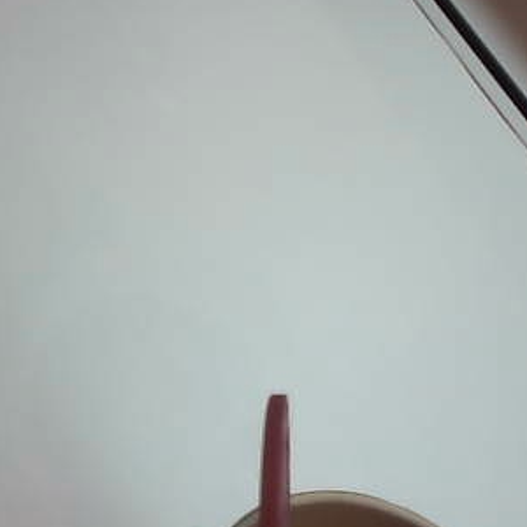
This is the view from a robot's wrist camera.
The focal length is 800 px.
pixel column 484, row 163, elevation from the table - 0 mm
